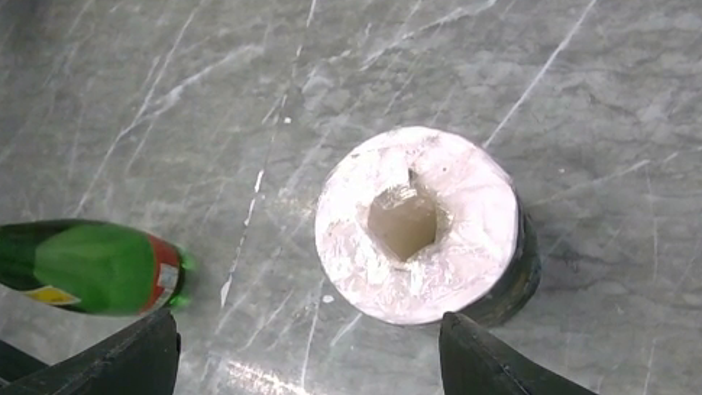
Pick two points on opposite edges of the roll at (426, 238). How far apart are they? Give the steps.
Actual size ≈ 9.4 cm
Opposite edges: (426, 128), (426, 323)
Size in the image = 323 - 128 = 195 px
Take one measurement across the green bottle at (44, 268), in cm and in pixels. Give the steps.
Actual size ≈ 5.1 cm
Opposite edges: (42, 301), (49, 222)
Size in the image = √((49 - 42)² + (301 - 222)²) = 79 px
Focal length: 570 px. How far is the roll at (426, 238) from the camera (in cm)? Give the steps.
Distance from the camera = focal length · actual size / size in the image = 570 · 9.4 / 195 = 27.5 cm
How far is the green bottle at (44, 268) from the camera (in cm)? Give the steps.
Distance from the camera = focal length · actual size / size in the image = 570 · 5.1 / 79 = 36.8 cm
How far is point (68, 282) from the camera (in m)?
0.364
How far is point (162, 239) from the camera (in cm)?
47.3
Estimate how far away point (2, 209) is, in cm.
57.3
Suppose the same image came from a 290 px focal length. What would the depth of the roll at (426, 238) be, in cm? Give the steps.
Distance from the camera = focal length · actual size / size in the image = 290 · 9.4 / 195 = 14.0 cm
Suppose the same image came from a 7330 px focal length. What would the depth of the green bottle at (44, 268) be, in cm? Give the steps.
Distance from the camera = focal length · actual size / size in the image = 7330 · 5.1 / 79 = 473.2 cm
